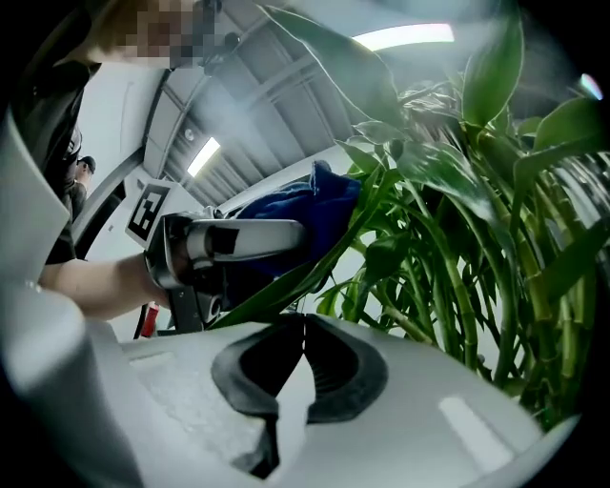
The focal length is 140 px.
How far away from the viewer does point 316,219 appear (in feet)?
0.39

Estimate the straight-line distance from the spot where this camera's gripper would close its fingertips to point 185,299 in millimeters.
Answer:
107

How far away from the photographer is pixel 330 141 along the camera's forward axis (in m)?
1.77

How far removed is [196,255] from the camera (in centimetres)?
11.1

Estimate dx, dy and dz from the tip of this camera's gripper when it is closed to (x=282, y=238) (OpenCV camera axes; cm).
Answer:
(-1.1, -5.6, 0.4)

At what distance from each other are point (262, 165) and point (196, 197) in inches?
101.71

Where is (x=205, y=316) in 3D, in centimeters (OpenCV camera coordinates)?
(-9.4, 7.0, 10.9)

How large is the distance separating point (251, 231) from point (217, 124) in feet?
9.36

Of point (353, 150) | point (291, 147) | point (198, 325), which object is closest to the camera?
point (198, 325)

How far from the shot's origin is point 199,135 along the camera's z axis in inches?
74.36

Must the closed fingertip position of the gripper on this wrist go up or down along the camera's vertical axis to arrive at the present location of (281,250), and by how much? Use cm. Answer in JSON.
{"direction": "up", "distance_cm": 4.7}

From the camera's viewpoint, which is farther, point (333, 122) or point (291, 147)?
point (291, 147)

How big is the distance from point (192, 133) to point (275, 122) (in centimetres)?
144.8

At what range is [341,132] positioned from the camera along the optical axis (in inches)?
63.81

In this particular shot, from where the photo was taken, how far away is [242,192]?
2837 millimetres

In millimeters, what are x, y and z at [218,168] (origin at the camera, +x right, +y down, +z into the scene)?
(-1767, -1510, 2475)

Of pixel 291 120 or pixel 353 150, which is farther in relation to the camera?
pixel 291 120

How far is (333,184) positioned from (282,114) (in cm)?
223.1

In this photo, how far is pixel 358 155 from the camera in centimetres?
26.7

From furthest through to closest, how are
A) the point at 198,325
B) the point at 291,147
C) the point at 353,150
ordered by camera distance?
the point at 291,147, the point at 353,150, the point at 198,325

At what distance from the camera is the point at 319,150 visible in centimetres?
190.7

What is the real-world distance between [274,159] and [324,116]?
1038mm

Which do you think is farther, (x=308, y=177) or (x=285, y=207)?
(x=308, y=177)

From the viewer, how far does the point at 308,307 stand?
0.66m

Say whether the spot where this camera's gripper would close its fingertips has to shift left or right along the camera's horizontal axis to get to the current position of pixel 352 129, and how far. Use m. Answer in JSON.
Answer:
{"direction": "right", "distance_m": 0.611}

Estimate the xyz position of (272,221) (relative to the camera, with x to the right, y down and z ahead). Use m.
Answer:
(-0.026, -0.016, 0.109)

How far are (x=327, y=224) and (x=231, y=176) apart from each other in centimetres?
324.2
